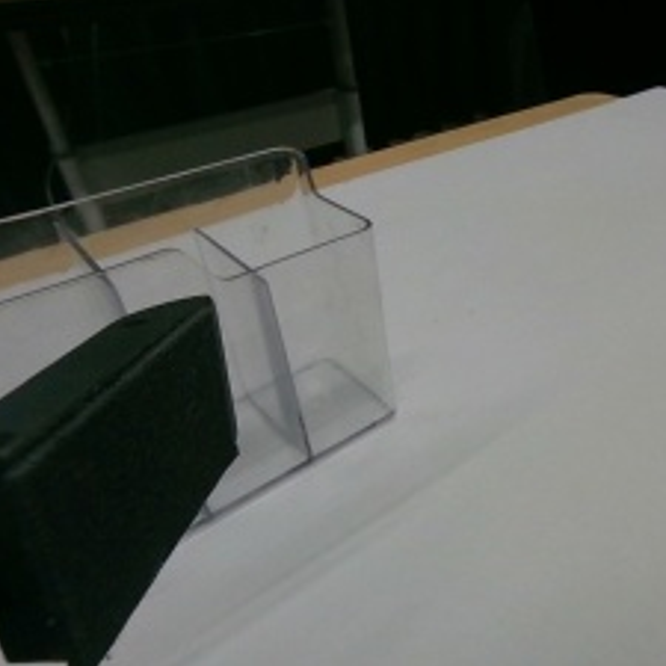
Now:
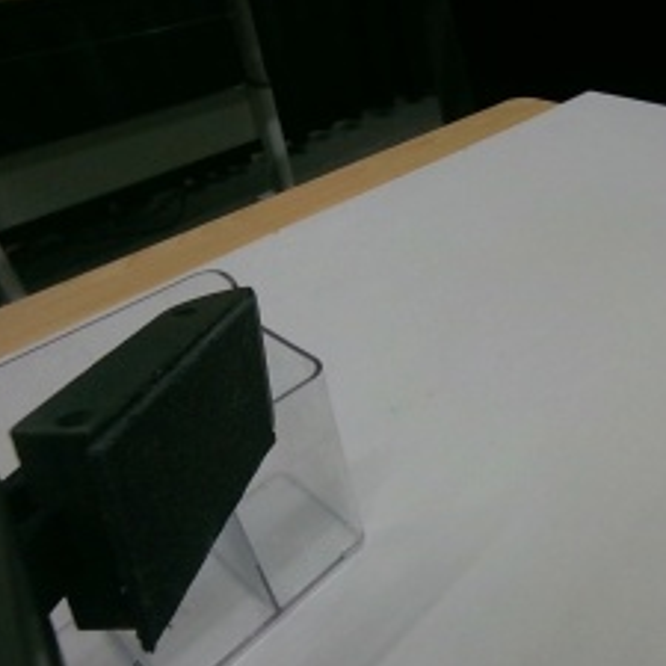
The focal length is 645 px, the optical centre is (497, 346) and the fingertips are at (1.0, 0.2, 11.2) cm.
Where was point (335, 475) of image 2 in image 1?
[377, 363]
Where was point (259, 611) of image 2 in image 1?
[294, 456]
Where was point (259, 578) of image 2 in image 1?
[300, 430]
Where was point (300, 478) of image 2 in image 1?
[343, 363]
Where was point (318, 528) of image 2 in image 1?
[355, 402]
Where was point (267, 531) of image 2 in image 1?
[311, 398]
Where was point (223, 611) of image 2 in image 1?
[263, 449]
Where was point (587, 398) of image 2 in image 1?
[621, 326]
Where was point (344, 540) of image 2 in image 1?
[377, 412]
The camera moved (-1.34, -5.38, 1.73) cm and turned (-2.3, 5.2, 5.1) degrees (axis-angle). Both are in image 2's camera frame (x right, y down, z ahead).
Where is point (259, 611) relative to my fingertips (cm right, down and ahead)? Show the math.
In image 1: (294, 456)
Lens distortion: small
With the camera's turn undone = (294, 456) rotated by (2.3, -5.2, -5.1) degrees = (239, 453)
Parallax in y = 453 - 611 = -158 px
Pixels from centre = 453 - 346 = 107 px
Depth = (focal length * move down - pixels from centre * move ahead) / parallax = (645 * (-5.38) - 107 * 1.73) / (-158) = (-3470.1 - 185.11) / (-158) = -3655.21 / (-158) = 23.1 cm
Right of the camera = (x - centre x) * depth / focal length = (259 - 497) * 23.1 / 645 = -8.5 cm
Down from the camera = (y - centre y) * depth / focal length = (611 - 346) * 23.1 / 645 = 9.5 cm
Offset = (right, down, depth) - fingertips = (-8.5, 9.5, 23.1) - (1.0, 0.2, 11.2) = (-9.5, 9.3, 11.9) cm
Between the fingers? no
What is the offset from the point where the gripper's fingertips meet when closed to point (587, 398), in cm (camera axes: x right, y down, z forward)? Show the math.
In image 1: (621, 326)
Lens distortion: small
With the camera's turn undone = (621, 326) rotated by (2.3, -5.2, -5.1) degrees = (558, 292)
Parallax in y = 292 - 398 = -106 px
Pixels from centre = 292 - 346 = -54 px
Depth = (focal length * move down - pixels from centre * move ahead) / parallax = (645 * (-5.38) - (-54) * 1.73) / (-106) = (-3470.1 - (-93.42)) / (-106) = -3376.68 / (-106) = 31.9 cm
Right of the camera = (x - centre x) * depth / focal length = (587 - 497) * 31.9 / 645 = 4.5 cm
Down from the camera = (y - centre y) * depth / focal length = (398 - 346) * 31.9 / 645 = 2.6 cm
Offset = (right, down, depth) - fingertips = (4.5, 2.6, 31.9) - (1.0, 0.2, 11.2) = (3.5, 2.4, 20.7) cm
Between the fingers? no
